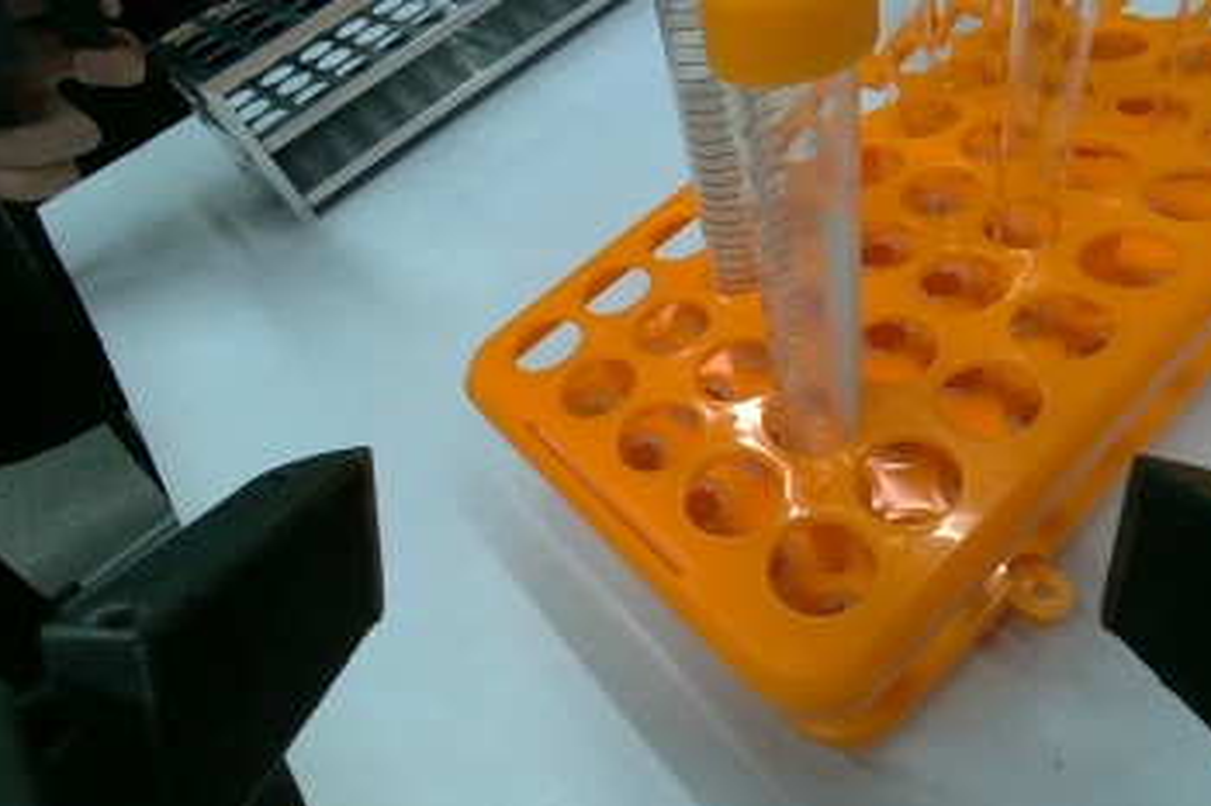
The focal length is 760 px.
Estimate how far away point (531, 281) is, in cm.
28.4
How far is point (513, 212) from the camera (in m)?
0.316
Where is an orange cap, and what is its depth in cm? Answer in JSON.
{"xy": [780, 43], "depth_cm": 8.4}
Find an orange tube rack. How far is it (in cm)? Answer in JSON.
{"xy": [839, 565], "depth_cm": 13.1}
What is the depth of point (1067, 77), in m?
0.143
